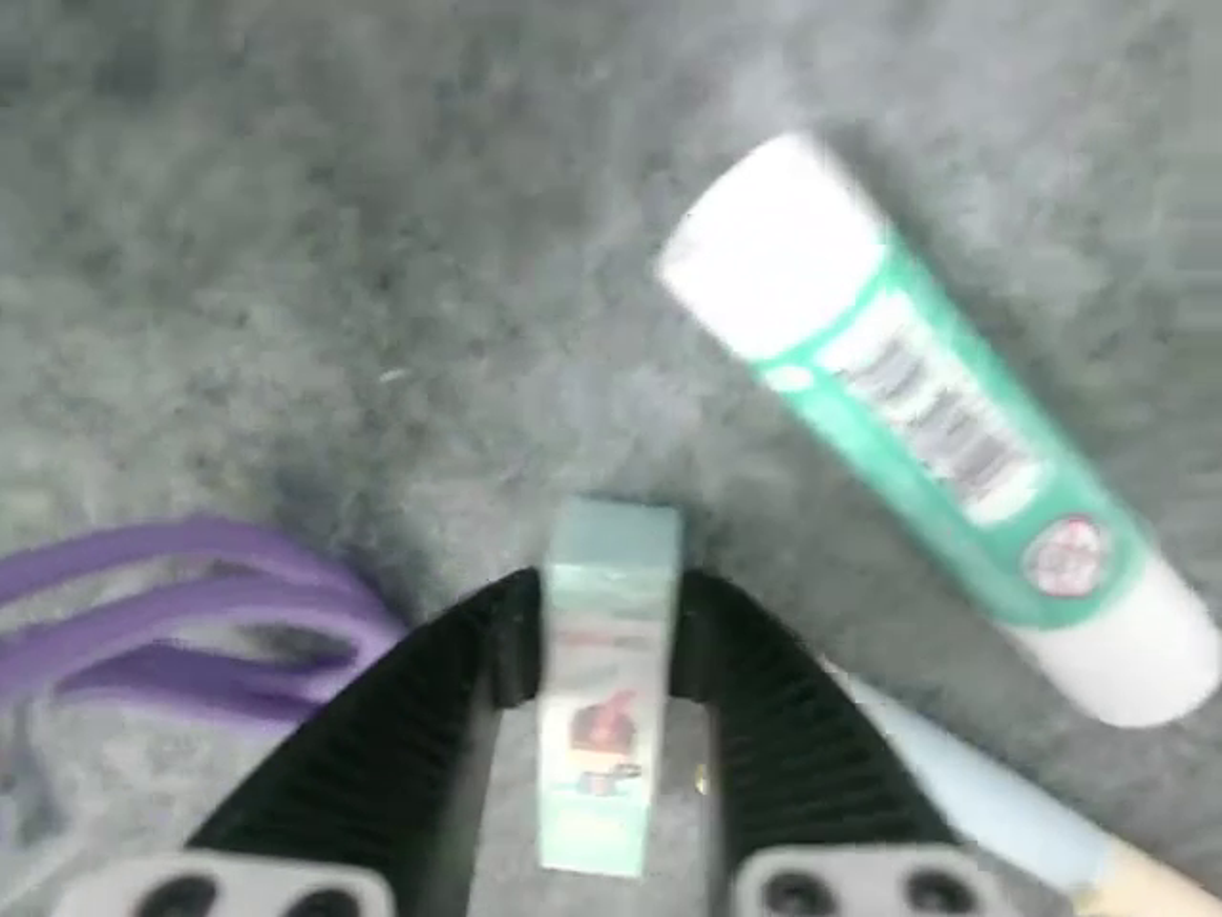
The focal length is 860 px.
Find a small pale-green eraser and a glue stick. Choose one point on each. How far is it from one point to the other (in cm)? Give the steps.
Small pale-green eraser: pixel (608, 763), depth ≈ 13.1 cm
Glue stick: pixel (936, 432), depth ≈ 11.0 cm
Offset across the image ≈ 6.4 cm
Depth offset = 13.1 − 11.0 = 2.1 cm
Straight-line distance = √(offset across the image² + depth offset²) = √(6.4² + 2.1²) = 6.7 cm
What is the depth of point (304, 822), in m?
0.083
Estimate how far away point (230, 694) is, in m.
0.147
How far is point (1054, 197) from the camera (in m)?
0.107
